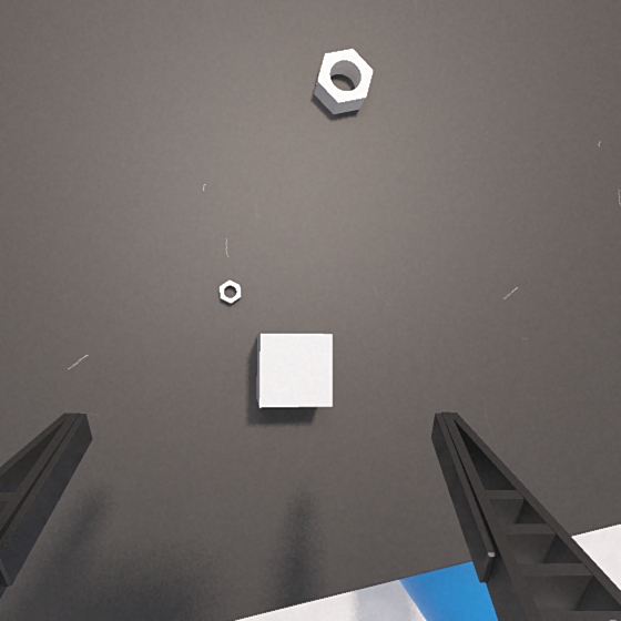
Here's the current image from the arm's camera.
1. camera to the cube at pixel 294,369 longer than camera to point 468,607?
Nope
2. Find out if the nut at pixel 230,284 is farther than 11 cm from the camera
Yep
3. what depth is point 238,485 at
24.1 cm
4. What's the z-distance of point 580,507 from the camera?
26.7 cm
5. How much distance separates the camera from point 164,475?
23.6 cm
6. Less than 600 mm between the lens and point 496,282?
Yep
